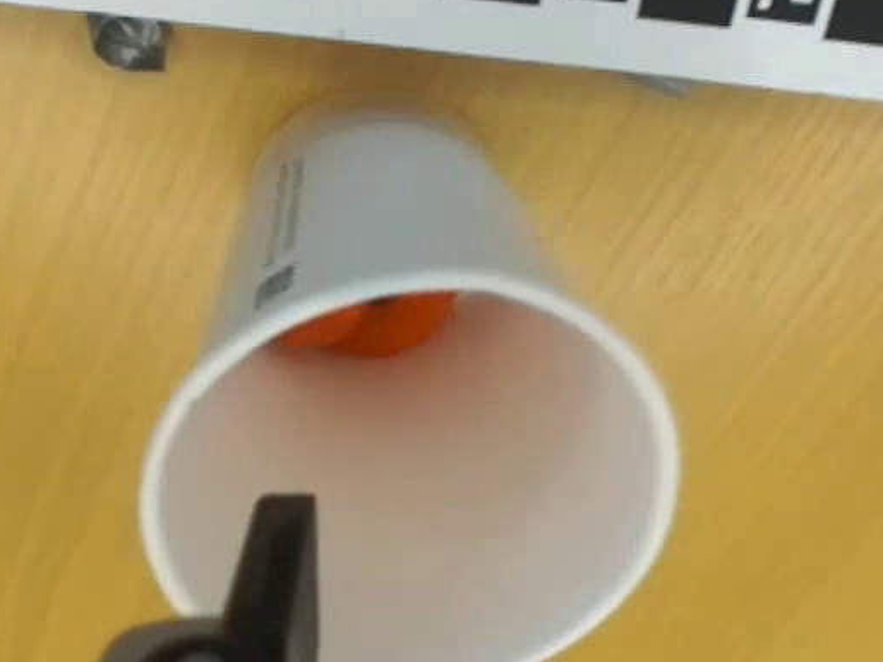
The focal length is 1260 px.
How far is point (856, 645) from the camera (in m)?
0.400
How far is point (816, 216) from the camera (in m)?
0.307
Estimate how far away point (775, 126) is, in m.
0.292
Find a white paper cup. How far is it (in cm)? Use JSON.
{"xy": [480, 448], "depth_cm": 26.3}
